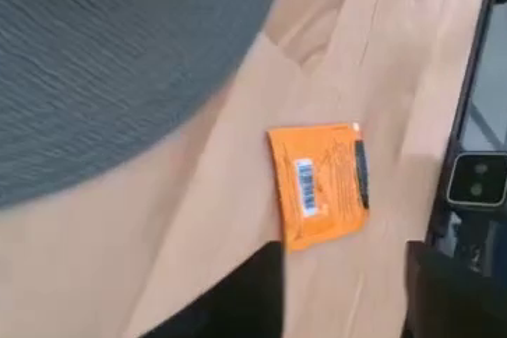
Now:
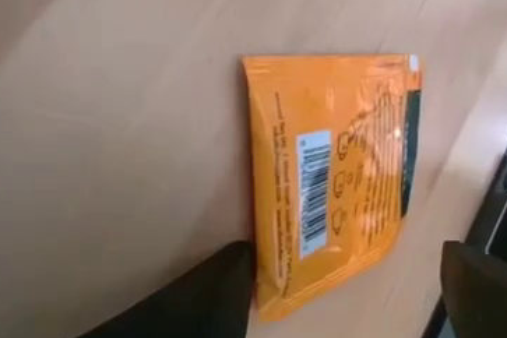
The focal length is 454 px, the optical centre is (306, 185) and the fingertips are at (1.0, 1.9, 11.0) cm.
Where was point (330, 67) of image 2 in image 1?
[307, 132]
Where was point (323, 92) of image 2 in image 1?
[305, 142]
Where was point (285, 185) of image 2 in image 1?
[292, 183]
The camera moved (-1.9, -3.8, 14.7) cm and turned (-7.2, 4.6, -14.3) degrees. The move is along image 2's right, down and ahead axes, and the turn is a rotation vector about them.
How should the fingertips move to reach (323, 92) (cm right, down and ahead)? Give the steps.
Same point in image 1: (305, 142)
Lens distortion: small, but the parallax is too slight for a reliable depth
Estimated depth ≈ 10.1 cm
Right of the camera = (x − centre x) × depth / focal length = (323 − 306) × 10.1 / 454 = 0.4 cm
Down from the camera = (y − centre y) × depth / focal length = (92 − 185) × 10.1 / 454 = -2.1 cm
Offset = (right, down, depth) − fingertips = (0.4, -2.1, 10.1) − (1.0, 1.9, 11.0) = (-0.6, -4.0, -0.9) cm
Between the fingers? no
